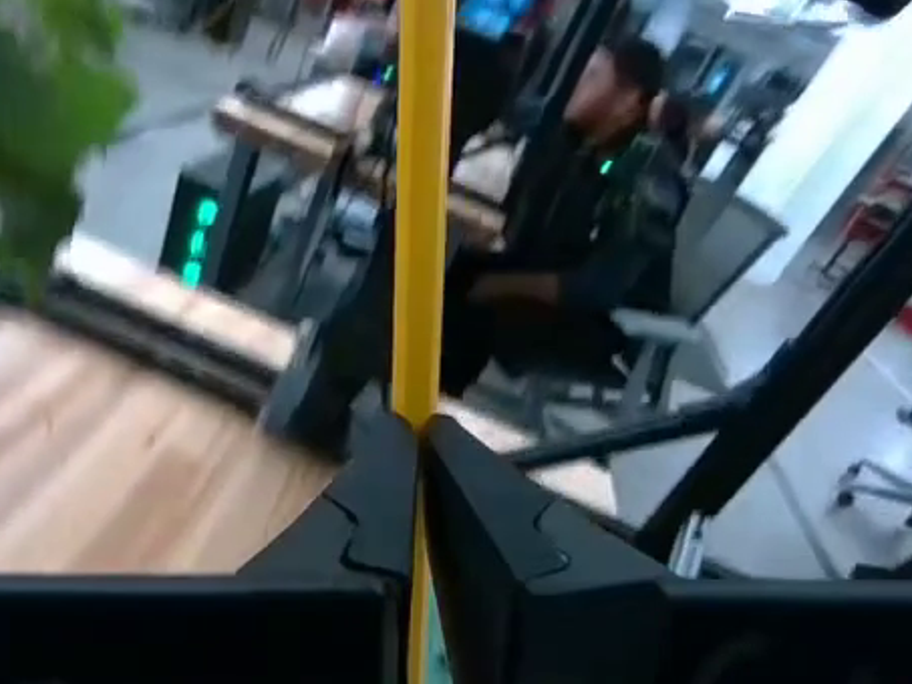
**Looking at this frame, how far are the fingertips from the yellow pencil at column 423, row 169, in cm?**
4.6 centimeters.

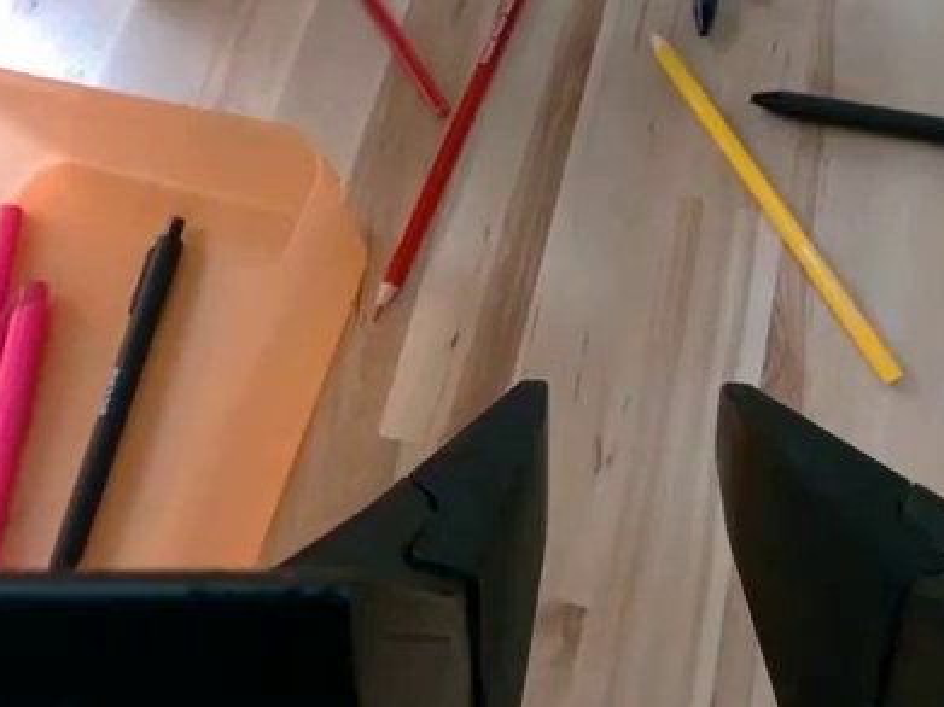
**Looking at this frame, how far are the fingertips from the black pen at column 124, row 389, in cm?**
26.5 centimeters.

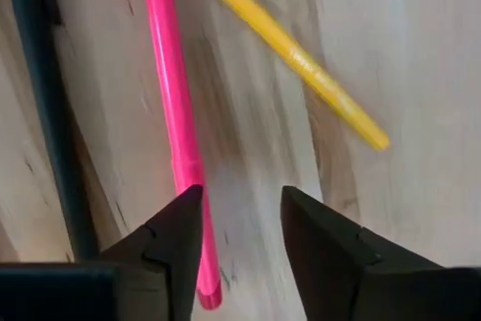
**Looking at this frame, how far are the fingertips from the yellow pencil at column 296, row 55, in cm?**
5.8 centimeters.

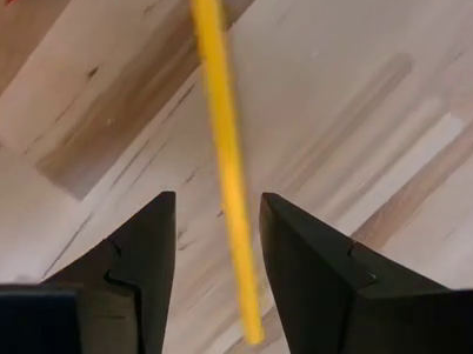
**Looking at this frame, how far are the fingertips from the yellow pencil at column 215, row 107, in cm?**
3.8 centimeters.

